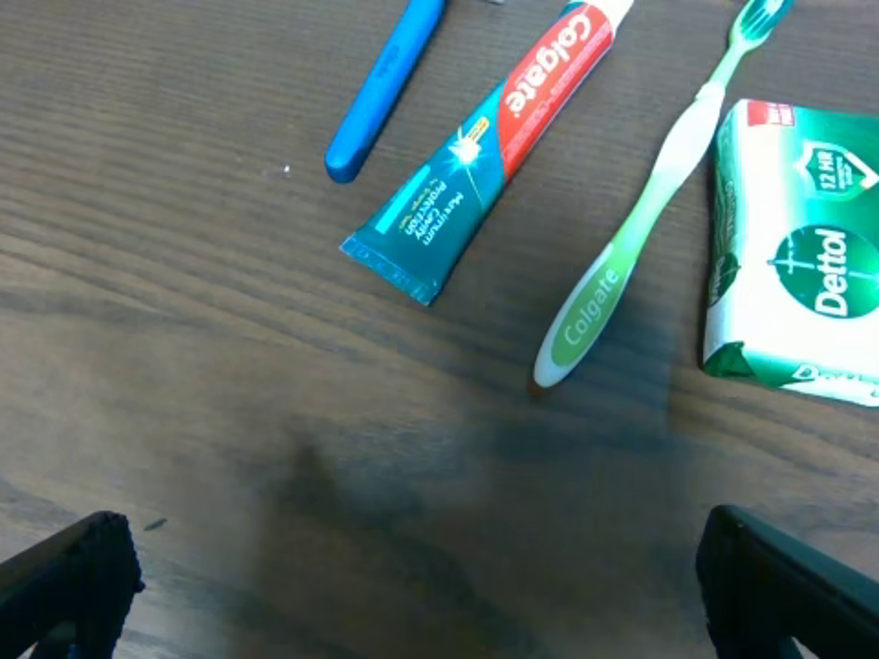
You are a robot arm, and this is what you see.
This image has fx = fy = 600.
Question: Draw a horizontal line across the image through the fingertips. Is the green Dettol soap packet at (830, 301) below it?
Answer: No

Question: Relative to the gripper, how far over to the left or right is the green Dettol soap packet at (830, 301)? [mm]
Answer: 111 mm to the right

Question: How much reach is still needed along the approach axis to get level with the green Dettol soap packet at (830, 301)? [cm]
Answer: Approx. 6.8 cm

